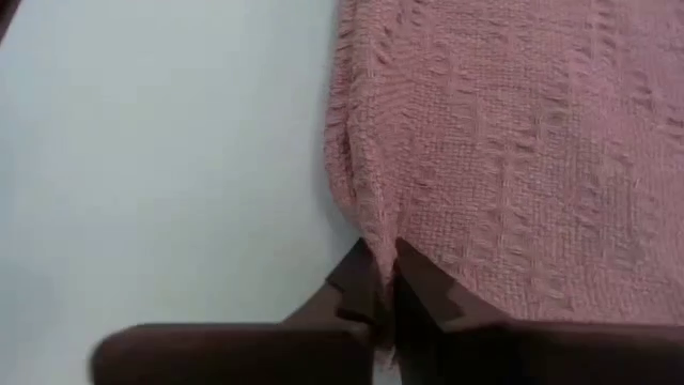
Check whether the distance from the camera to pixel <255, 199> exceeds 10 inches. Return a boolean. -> False
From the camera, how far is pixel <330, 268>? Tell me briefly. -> From the lens, pixel <330, 268> is about 5 inches away.
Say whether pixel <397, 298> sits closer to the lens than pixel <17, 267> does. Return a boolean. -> True
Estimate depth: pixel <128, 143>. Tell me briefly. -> Pixel <128, 143> has a depth from the camera of 6 inches.
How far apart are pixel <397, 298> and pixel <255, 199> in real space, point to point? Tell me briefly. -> The 3D distance between pixel <397, 298> and pixel <255, 199> comes to 3 inches.
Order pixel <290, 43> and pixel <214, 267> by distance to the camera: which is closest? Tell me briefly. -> Depth-wise, of pixel <290, 43> and pixel <214, 267>, the nearer is pixel <214, 267>.
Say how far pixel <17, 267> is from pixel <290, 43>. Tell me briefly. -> The Euclidean distance from pixel <17, 267> to pixel <290, 43> measures 6 inches.
